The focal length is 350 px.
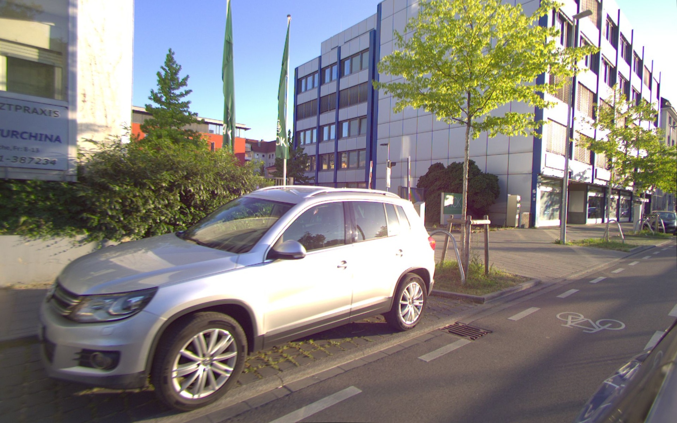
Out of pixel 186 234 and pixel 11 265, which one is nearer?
pixel 186 234

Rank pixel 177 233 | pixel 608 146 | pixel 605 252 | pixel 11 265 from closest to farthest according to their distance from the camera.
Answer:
pixel 177 233 → pixel 11 265 → pixel 605 252 → pixel 608 146

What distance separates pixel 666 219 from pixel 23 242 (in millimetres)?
28726

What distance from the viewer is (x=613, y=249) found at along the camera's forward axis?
1232 centimetres

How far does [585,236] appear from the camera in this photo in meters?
15.8

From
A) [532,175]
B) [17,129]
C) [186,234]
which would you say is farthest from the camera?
[532,175]

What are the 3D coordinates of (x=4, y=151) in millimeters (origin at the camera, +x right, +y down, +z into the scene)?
(-4774, -786, 5074)

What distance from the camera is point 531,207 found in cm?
2068

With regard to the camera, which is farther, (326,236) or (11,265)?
(11,265)

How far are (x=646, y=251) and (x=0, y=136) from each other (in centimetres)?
1769

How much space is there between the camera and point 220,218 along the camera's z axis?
160 inches

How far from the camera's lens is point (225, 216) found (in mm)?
4060

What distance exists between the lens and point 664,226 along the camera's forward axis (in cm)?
2174

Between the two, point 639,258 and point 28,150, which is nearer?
point 28,150

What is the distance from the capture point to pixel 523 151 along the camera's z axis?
2103 cm

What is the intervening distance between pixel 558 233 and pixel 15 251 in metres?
19.0

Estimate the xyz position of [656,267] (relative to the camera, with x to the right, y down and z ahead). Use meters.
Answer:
(8.45, 1.51, 9.19)

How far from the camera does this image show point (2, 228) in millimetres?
4911

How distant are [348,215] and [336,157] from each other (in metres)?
35.8

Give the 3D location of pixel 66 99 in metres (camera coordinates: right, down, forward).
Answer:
(-4.20, -1.64, 5.51)

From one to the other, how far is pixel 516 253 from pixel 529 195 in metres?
12.7

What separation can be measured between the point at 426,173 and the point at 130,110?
63.6 ft

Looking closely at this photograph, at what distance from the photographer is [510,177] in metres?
21.6
